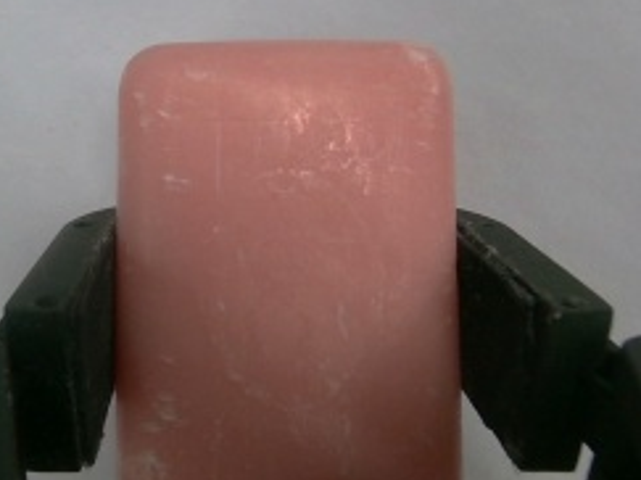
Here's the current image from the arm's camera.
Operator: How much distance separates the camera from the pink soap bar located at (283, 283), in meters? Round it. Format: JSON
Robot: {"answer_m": 0.08}
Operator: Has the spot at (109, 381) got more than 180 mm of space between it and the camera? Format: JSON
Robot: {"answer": false}
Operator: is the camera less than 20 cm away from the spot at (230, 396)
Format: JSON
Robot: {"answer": true}
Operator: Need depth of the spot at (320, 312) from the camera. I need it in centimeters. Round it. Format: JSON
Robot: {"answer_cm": 8}
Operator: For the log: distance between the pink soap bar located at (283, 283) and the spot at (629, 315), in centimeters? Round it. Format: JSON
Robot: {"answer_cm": 9}
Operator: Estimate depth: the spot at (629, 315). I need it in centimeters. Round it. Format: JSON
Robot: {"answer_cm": 14}
